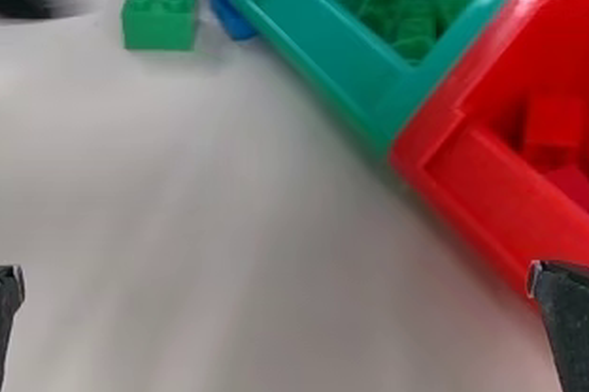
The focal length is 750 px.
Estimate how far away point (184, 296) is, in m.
0.250
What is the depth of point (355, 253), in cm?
25.9
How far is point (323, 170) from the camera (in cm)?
29.1
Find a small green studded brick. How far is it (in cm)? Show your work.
Pixel: (161, 8)
Endpoints: (121, 14), (195, 14)
Size in the image = 195 - 121 = 74 px
Actual size ≈ 3.3 cm
Distance from the camera = focal length × actual size / size in the image = 750 × 3.3 / 74 = 33.4 cm
